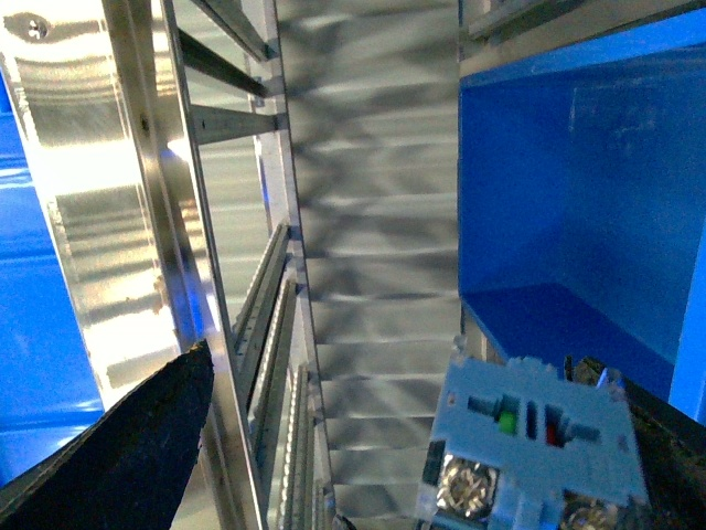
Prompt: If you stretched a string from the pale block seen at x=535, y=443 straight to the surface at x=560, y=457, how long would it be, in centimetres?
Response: About 0.4 centimetres.

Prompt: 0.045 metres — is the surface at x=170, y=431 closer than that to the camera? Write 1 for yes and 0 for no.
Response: 0

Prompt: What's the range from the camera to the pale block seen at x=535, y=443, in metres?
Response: About 0.072 metres.

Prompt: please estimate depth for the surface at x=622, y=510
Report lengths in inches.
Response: About 2.5 inches.

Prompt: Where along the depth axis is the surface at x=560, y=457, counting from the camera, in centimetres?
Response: About 7.0 centimetres.

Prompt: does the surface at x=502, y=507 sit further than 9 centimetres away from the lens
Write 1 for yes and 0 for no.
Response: 0

